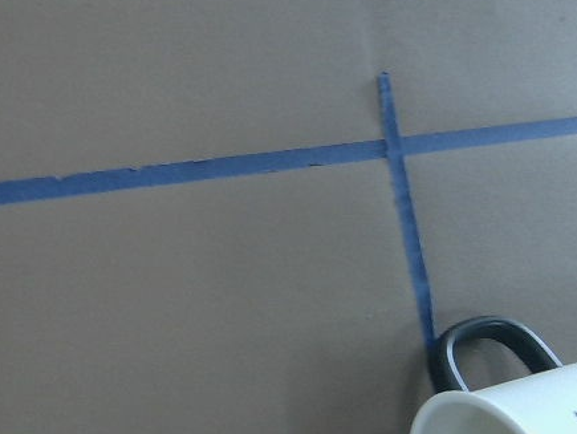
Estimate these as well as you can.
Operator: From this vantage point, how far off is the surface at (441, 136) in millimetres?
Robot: 324 millimeters
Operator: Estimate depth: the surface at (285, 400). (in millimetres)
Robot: 276 millimeters
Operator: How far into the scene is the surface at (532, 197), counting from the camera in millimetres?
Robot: 336 millimeters
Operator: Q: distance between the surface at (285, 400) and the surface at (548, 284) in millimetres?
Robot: 154 millimeters
